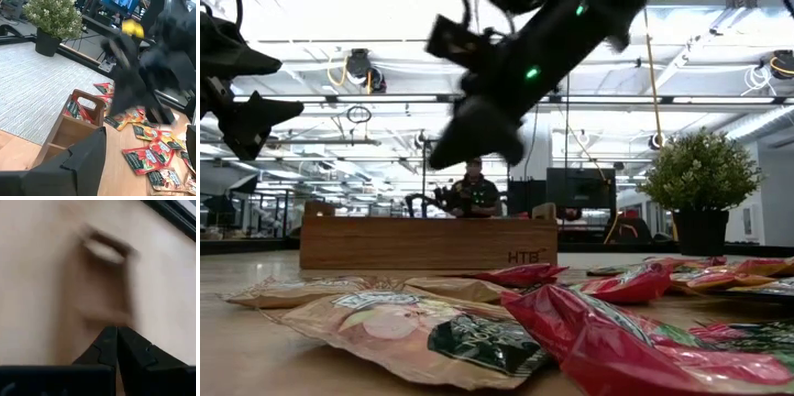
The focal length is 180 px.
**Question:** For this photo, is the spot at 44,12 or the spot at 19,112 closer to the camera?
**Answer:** spot at 19,112

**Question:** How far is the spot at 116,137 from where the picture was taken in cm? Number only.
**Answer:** 40.1

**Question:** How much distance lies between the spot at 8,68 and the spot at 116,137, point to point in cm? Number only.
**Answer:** 32.5

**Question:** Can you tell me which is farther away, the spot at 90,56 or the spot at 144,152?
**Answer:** spot at 90,56

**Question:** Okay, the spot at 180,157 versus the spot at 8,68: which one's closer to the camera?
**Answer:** spot at 180,157

